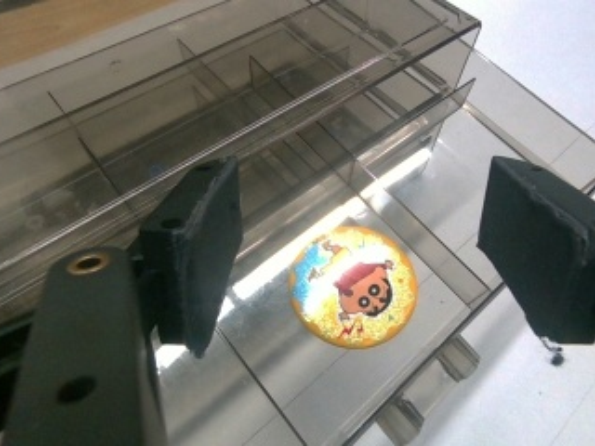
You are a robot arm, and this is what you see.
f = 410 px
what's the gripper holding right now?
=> nothing, it's open
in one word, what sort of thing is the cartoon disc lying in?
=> drawer
What's farther from the viewpoint: the round orange badge near 354,285 or the spot at 528,387?
=> spot at 528,387
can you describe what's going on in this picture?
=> an open gripper with dark jaws is hovering over a see-through plastic drawer that's been pulled out of a smoky, tinted organizer. inside the drawer is a round, shiny disc with a cartoon face on it. there's a white surface around it and a bit of brown at the top left.
Length of the straight line joining the round orange badge near 354,285 and the spot at 337,398? In centimeters, please.
=> 7.9
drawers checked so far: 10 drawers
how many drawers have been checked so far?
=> 10 drawers have been checked so far.
